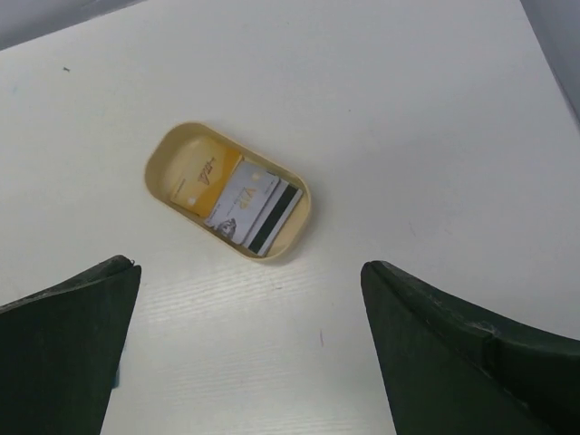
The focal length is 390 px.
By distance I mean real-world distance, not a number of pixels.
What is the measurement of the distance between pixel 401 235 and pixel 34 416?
0.39m

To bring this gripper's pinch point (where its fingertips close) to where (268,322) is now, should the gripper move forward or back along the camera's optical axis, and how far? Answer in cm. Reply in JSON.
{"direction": "forward", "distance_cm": 26.8}

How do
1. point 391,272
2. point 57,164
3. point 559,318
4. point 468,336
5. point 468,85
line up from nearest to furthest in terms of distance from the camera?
point 468,336, point 391,272, point 559,318, point 468,85, point 57,164

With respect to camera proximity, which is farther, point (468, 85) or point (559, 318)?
point (468, 85)

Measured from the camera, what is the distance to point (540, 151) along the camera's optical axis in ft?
1.39

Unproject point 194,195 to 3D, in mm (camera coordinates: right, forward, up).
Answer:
(-111, 443, 26)

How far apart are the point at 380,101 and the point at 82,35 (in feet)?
1.40

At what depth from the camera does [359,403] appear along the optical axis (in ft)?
1.28

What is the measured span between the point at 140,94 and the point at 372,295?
46.4 centimetres

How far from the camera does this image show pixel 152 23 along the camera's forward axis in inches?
20.38

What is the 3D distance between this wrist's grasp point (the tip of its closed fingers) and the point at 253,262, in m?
0.29

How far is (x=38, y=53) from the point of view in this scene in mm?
532

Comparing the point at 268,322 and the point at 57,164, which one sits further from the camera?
the point at 57,164

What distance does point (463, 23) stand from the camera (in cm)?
46.3

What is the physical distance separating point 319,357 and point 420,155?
240 mm

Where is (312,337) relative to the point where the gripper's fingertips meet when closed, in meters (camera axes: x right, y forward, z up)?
(0.038, 0.260, -0.107)

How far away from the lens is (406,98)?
1.482 feet

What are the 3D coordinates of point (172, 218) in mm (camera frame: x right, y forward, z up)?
(-140, 455, -2)

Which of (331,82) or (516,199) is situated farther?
(331,82)

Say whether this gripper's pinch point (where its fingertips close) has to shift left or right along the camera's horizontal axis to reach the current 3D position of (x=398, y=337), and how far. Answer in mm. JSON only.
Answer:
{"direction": "right", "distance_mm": 47}

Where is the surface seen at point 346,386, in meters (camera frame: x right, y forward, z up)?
(0.056, 0.395, -0.168)

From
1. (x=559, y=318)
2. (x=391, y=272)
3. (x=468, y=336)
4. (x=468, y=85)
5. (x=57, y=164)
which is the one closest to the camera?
(x=468, y=336)

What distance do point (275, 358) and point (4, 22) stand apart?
1.942 ft

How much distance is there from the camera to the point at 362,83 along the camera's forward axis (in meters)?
0.46

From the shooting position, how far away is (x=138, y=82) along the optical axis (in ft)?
1.64

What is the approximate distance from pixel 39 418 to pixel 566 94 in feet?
1.73

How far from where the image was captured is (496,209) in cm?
41.6
